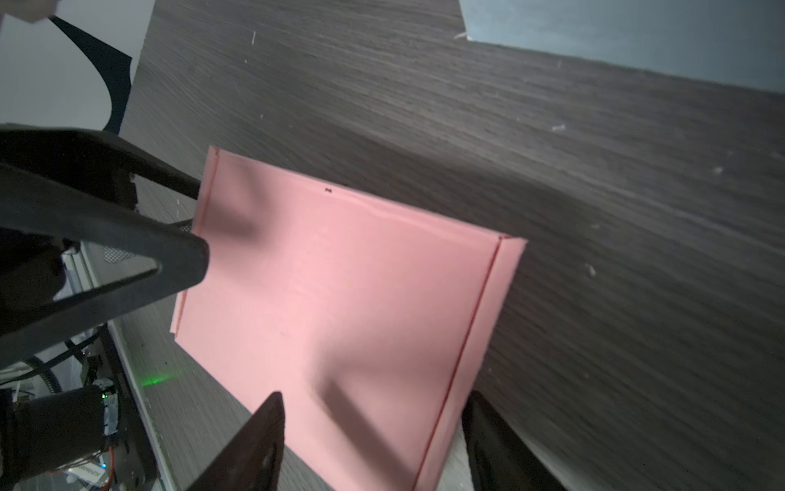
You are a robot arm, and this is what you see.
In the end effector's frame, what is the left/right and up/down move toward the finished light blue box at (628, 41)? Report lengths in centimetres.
8.6 cm to the right, 10.4 cm up
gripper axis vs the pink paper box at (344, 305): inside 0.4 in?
no
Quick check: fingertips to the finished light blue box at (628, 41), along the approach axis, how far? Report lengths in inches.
~1.9 in
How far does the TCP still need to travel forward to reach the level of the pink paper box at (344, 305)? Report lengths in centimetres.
~2.1 cm
